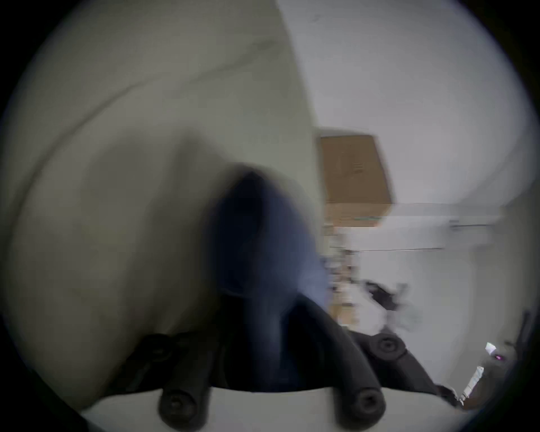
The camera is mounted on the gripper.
How far are pixel (378, 145) and pixel (409, 235) from each other? No need to be exact. Tell me briefly. The 3D distance between pixel (378, 145) and pixel (409, 235) comes to 212cm.
Give me the depth of pixel (378, 145). No need to be exact. Use a full sentence. Seen from the camera, pixel (378, 145) lies at a depth of 109cm.
I'd like to know which is nearer the camera: pixel (369, 125) or pixel (409, 235). Use a full sentence. When pixel (369, 125) and pixel (409, 235) are compared by distance to the camera, the closer is pixel (369, 125).
How far is pixel (352, 116) located from pixel (369, 125)? No need to be exact. Tell me briefly. Straight-line distance, pixel (352, 116) to pixel (369, 125): 17cm.
How far is pixel (393, 154) from me, looking through this camera? No need to be exact. Tell me briefly. The depth of pixel (393, 154) is 113cm.
between pixel (352, 116) and pixel (329, 144) which is further from camera
Use a full sentence. Between pixel (329, 144) and pixel (352, 116), the one that lies farther from the camera is pixel (329, 144).
Tell me how far into the scene pixel (336, 191) sits, measured from the camera. No need to be exact. Tell me briefly. In this image, the depth of pixel (336, 191) is roughly 100cm.
Could you tell me how far apart pixel (329, 144) and pixel (393, 154) really are? No need to be exact. Use a full sentence. The actual distance between pixel (329, 144) and pixel (393, 154) is close to 66cm.
